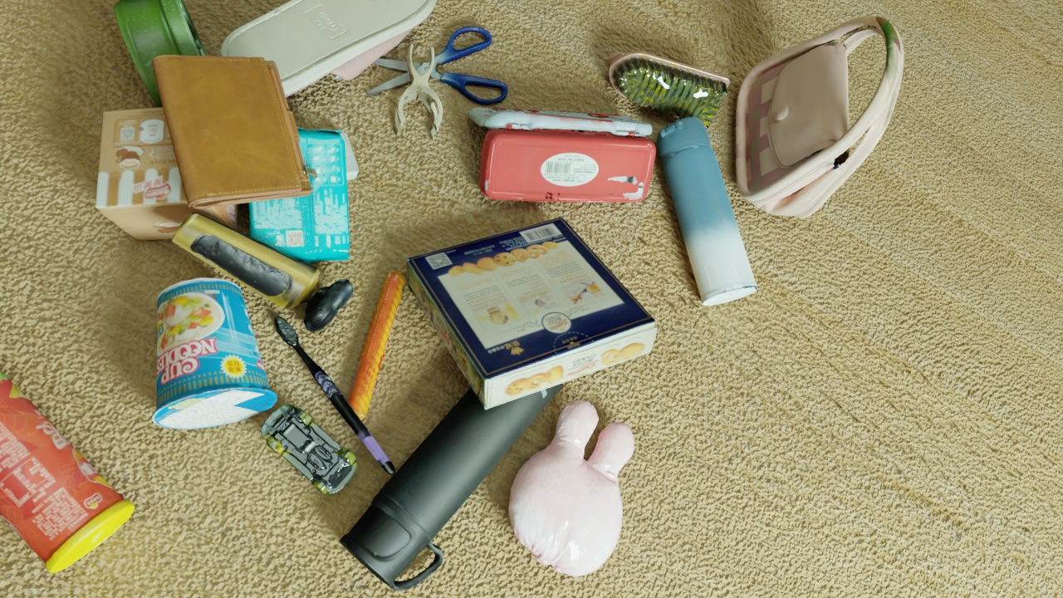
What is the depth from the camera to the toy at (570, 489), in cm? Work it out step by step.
Opposite edges: (621, 422), (538, 561)
Real size across the line of sight ≈ 15.8 cm
Size in the image = √((621 − 538)² + (561 − 422)²) = 162 px
Focal length ≈ 760 px
Depth = focal length × real size / size in the image = 760 × 15.8 / 162 = 74.1 cm
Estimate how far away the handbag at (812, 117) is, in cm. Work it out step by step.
Opposite edges: (895, 29), (739, 192)
Real size across the line of sight ≈ 25.6 cm
Size in the image = √((895 − 739)² + (192 − 29)²) = 226 px
Depth = focal length × real size / size in the image = 760 × 25.6 / 226 = 86.1 cm
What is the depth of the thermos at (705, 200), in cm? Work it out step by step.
Opposite edges: (676, 120), (733, 300)
Real size across the line of sight ≈ 21.9 cm
Size in the image = √((733 − 676)² + (300 − 120)²) = 189 px
Depth = focal length × real size / size in the image = 760 × 21.9 / 189 = 88.1 cm
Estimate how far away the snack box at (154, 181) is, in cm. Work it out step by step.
Opposite edges: (95, 205), (235, 206)
Real size across the line of sight ≈ 12.6 cm
Size in the image = √((235 − 95)² + (206 − 205)²) = 140 px
Depth = focal length × real size / size in the image = 760 × 12.6 / 140 = 68.4 cm
